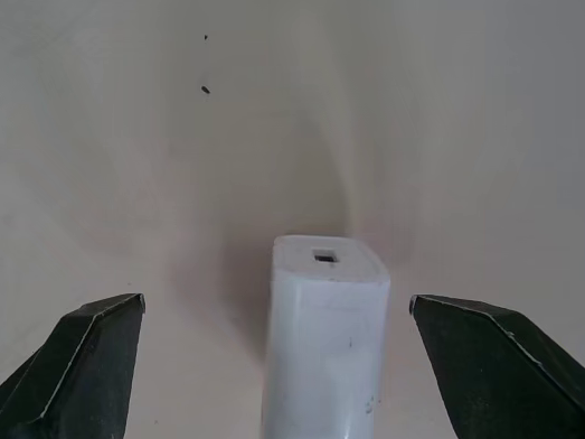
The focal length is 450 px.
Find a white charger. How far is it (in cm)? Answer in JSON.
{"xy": [324, 360], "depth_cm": 9.3}
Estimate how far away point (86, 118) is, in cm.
11.1
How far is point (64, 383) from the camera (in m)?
0.064
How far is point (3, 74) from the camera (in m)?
0.109
